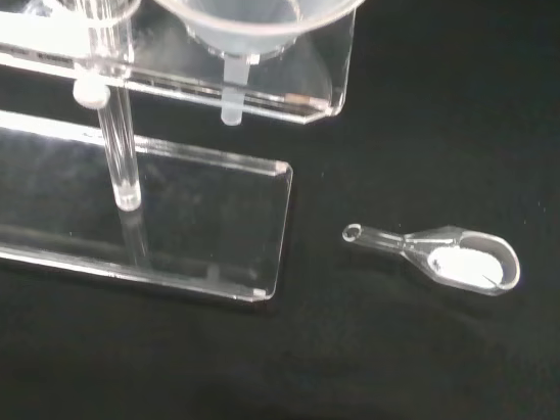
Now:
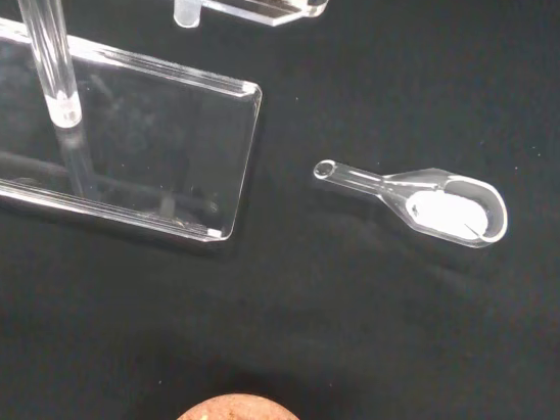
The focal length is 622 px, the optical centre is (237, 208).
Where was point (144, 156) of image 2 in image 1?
[194, 231]
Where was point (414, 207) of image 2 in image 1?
[435, 262]
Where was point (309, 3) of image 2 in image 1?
[330, 105]
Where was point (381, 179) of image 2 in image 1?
[403, 238]
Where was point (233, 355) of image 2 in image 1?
[283, 401]
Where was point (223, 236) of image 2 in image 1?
[267, 295]
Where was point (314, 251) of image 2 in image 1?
[348, 305]
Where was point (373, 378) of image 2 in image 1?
[410, 417]
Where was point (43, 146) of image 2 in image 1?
[109, 227]
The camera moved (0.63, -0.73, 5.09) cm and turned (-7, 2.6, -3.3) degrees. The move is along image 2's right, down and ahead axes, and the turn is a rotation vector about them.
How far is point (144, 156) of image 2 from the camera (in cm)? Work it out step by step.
Match in image 1: (194, 231)
Lens distortion: small
With the camera's turn undone = (194, 231) rotated by (7, -2.6, 3.3) degrees = (166, 151)
Parallax in x = 166 - 144 = 22 px
Pixels from centre = 166 - 237 = -71 px
Depth = (focal length * move right - pixels from centre * move ahead) / parallax = (622 * 0.63 - (-71) * 5.09) / 22 = (391.86 - (-361.39)) / 22 = 753.25 / 22 = 34.2 cm
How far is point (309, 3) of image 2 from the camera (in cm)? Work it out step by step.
Match in image 1: (330, 105)
Lens distortion: small
With the camera's turn undone = (330, 105) rotated by (7, -2.6, 3.3) degrees = (312, 31)
Parallax in y = 31 - 3 = 28 px
Pixels from centre = 31 - 208 = -177 px
Depth = (focal length * move down - pixels from centre * move ahead) / parallax = (622 * (-0.73) - (-177) * 5.09) / 28 = (-454.06 - (-900.93)) / 28 = 446.87 / 28 = 16.0 cm
